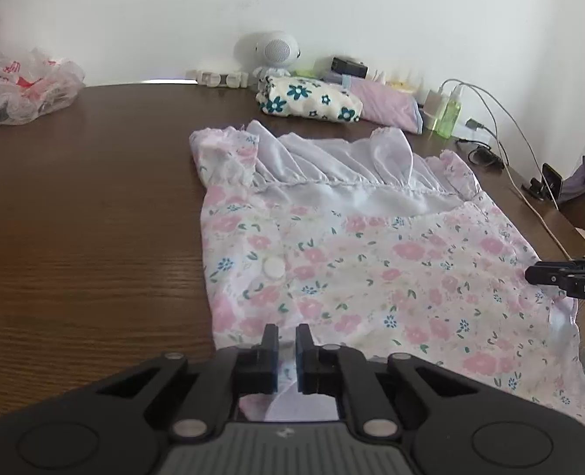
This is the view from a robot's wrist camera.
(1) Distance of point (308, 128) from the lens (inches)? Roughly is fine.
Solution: Estimated at 18 inches.
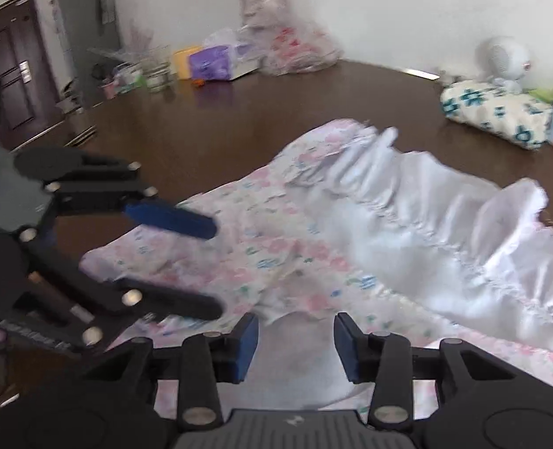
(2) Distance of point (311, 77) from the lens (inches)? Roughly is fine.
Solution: Estimated at 25 inches.
